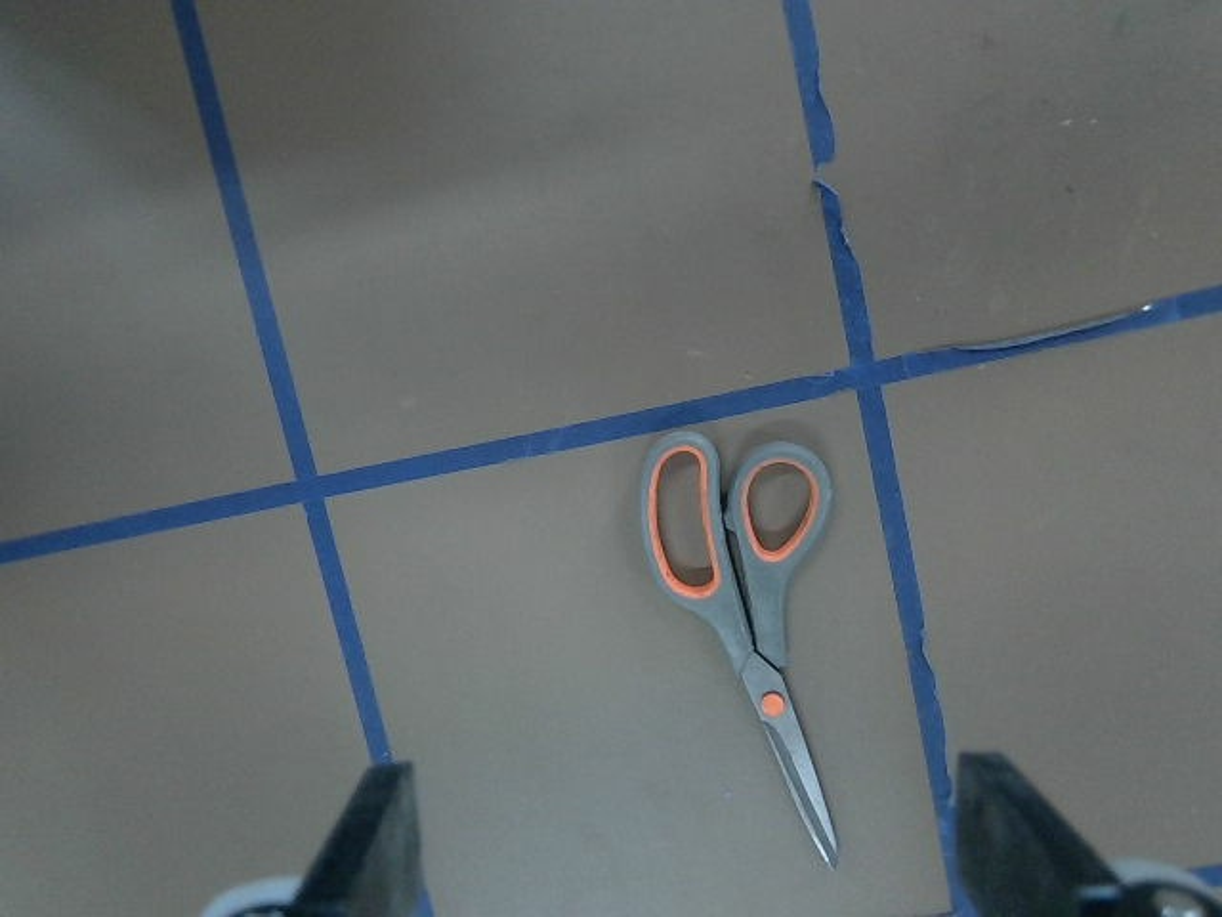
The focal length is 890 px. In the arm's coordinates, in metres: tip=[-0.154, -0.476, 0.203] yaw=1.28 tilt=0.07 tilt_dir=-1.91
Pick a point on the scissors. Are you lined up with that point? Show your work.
Scissors: at (736, 597)
Where the gripper would land: (685, 547)
Gap right in the picture ≈ 0.020 m
Gap up in the picture ≈ -0.019 m
Picture right, in the arm's axes = (cos(yaw), sin(yaw)) = (cos(1.28), sin(1.28)) = (0.287, 0.958)
Picture up, in the arm's axes = (-sin(yaw), cos(yaw)) = (-0.958, 0.287)
Move = gap right × picture right + gap up × picture up = 0.020 × (0.287, 0.958) + (-0.019) × (-0.958, 0.287) = (0.024, 0.014) m
New position = tip + move = (-0.154, -0.476) + (0.024, 0.014) = (-0.130, -0.462) m
Distance to move = √(0.024² + 0.014²) = 0.028 m
Lined up (within 0.02 m)? 0.028 ≥ 0.02, so no
